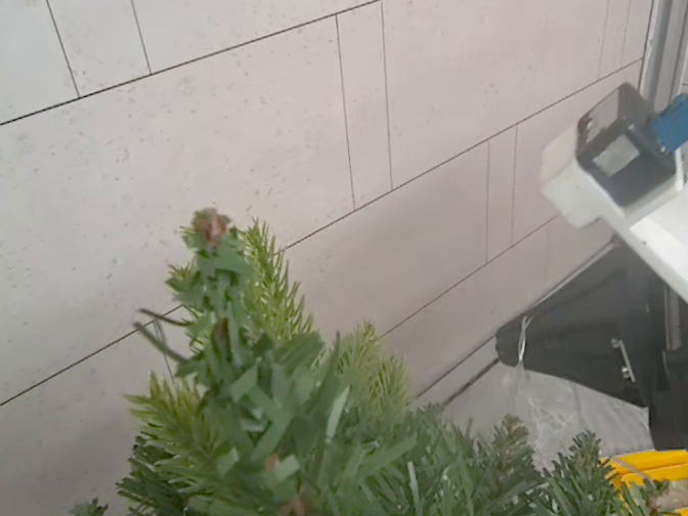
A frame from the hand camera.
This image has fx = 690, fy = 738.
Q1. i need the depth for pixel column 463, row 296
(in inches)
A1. 24.4 in

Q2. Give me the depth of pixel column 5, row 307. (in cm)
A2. 38.3 cm

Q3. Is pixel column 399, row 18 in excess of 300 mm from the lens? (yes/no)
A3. yes

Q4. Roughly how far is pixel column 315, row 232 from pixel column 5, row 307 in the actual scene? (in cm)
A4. 19.0 cm

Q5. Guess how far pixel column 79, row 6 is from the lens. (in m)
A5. 0.346 m

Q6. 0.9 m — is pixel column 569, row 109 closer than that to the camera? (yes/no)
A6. yes

